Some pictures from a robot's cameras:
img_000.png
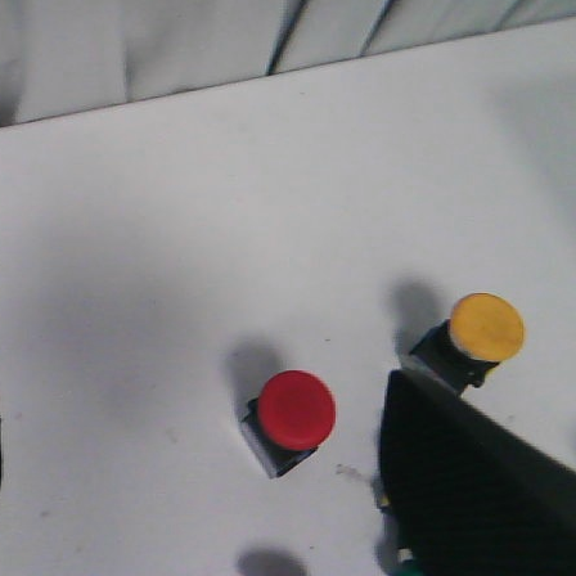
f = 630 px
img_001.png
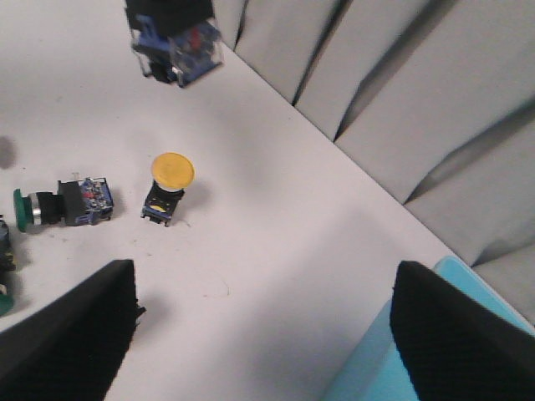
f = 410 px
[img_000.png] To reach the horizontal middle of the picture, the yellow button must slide left.
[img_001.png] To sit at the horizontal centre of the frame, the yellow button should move right.
